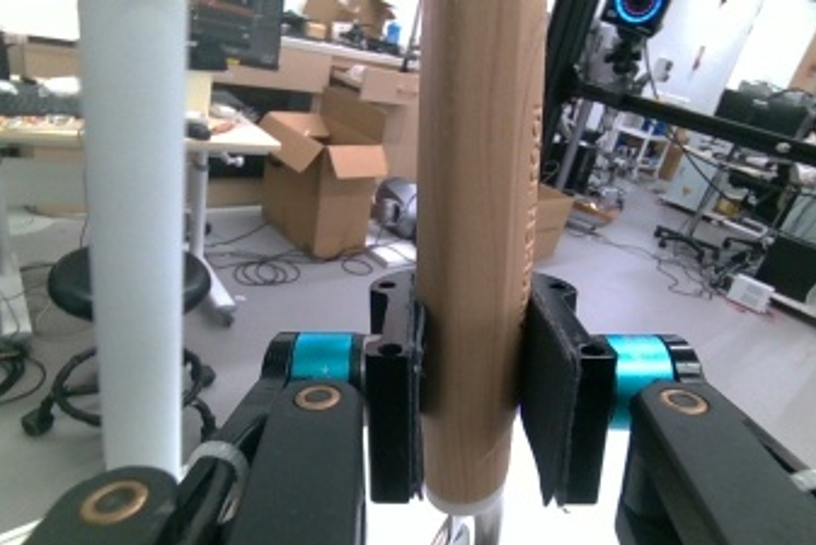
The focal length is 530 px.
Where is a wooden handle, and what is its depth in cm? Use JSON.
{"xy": [483, 42], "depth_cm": 7.6}
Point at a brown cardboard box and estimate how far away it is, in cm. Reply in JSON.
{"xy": [328, 163], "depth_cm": 217.4}
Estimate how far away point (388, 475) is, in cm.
8.3
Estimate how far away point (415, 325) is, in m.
0.087
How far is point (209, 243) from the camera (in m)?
2.301
